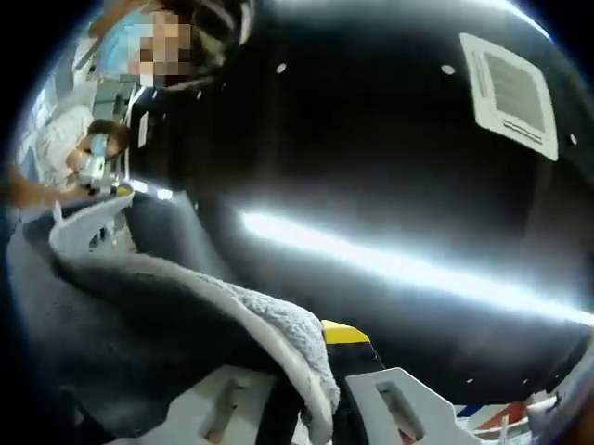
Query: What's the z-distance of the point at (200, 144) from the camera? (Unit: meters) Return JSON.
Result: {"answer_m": 2.383}
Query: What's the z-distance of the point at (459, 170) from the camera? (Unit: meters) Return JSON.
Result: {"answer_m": 1.155}
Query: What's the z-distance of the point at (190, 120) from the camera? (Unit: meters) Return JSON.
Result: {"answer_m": 2.310}
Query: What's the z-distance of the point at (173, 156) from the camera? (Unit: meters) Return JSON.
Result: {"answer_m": 2.856}
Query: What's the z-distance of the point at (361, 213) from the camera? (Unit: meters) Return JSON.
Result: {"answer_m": 1.699}
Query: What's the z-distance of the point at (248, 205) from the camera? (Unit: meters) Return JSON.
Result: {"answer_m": 2.310}
